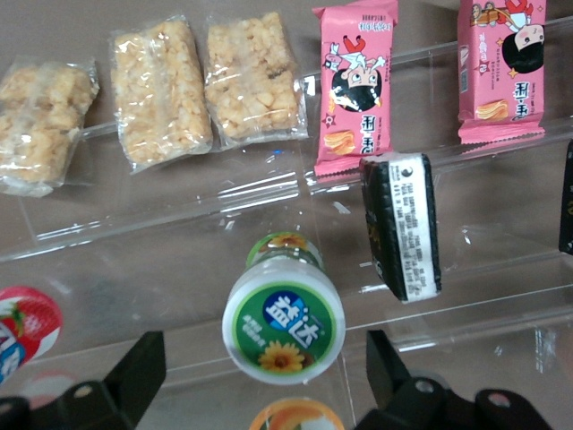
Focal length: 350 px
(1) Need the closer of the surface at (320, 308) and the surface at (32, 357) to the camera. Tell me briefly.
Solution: The surface at (320, 308), I think.
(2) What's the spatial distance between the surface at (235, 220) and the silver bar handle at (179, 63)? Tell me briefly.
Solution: I can't find the silver bar handle in this picture.
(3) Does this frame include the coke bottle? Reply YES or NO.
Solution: NO
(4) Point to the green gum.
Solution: (284, 313)
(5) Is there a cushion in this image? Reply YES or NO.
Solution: NO
